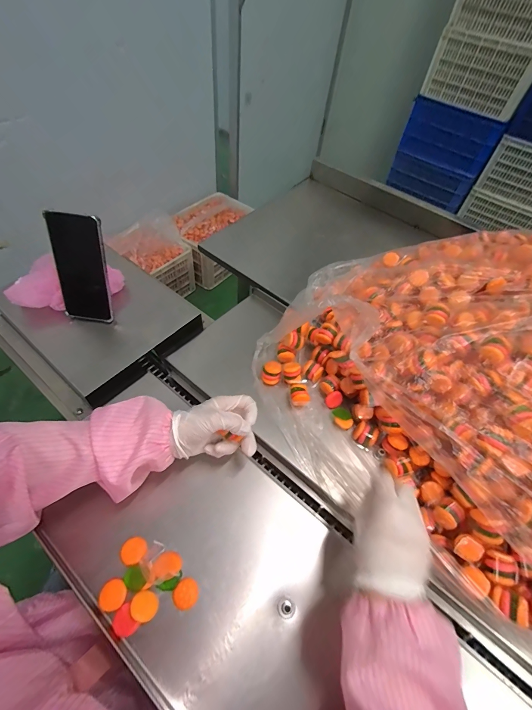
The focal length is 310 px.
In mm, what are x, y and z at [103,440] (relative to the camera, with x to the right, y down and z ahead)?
(-176, 93, 341)

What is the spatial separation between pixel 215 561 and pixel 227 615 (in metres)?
0.058

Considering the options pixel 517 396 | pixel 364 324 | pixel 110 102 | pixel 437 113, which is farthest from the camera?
pixel 437 113

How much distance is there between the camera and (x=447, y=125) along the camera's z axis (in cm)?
165.2

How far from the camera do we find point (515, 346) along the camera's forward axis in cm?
40.8

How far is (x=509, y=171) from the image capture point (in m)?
1.617

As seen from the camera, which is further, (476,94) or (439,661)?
(476,94)

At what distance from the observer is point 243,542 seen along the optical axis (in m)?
0.417

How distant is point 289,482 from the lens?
0.470m

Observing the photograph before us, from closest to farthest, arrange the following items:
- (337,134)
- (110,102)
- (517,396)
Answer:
(517,396), (110,102), (337,134)

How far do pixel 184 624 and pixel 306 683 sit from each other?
150 millimetres

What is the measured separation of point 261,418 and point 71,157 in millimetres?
1020

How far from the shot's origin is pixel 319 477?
43.6cm

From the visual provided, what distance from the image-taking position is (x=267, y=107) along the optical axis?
1779 millimetres

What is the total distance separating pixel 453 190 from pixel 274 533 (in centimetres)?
208.5

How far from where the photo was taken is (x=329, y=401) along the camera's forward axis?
49.8cm

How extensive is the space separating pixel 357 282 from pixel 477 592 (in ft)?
1.464

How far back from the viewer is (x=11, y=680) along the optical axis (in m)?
0.233

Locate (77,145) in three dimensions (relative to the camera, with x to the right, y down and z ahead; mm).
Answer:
(-547, -606, 907)

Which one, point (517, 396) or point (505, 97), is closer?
point (517, 396)

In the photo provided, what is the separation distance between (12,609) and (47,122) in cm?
101.8

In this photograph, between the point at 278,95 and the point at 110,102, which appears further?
the point at 278,95

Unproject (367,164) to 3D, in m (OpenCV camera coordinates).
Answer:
(0.763, -1.424, 2.347)
